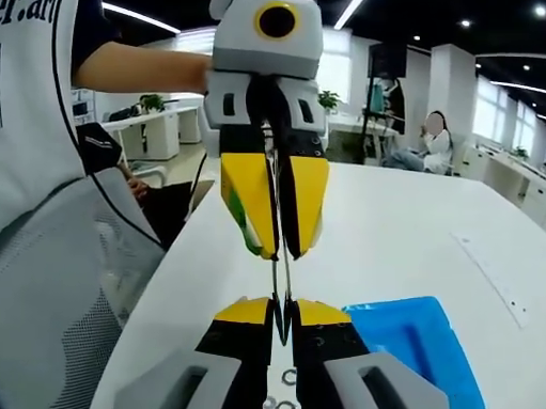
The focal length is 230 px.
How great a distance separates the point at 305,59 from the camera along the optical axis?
13.4 centimetres

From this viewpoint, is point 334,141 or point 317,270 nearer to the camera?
point 317,270

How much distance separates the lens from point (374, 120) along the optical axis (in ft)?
6.651

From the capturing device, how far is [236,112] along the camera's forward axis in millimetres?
118

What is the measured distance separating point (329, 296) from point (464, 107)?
4538 mm

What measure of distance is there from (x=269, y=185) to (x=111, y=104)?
5027mm

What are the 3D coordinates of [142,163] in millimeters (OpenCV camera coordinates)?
(-2053, -620, 3098)

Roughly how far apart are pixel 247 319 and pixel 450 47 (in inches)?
181.28

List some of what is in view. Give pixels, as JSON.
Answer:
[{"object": "tweezers", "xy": [286, 277]}]

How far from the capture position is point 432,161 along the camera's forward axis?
70.07 inches

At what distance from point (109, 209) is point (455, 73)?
4.594 meters

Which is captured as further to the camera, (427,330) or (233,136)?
(427,330)

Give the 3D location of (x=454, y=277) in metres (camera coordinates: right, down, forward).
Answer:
(0.306, 0.127, 0.278)

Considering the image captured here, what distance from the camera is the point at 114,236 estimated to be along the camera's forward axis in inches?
10.27

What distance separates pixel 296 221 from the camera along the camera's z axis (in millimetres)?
92

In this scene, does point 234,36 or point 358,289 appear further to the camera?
point 358,289

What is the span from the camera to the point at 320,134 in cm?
12.4

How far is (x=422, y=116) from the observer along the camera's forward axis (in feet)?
11.535
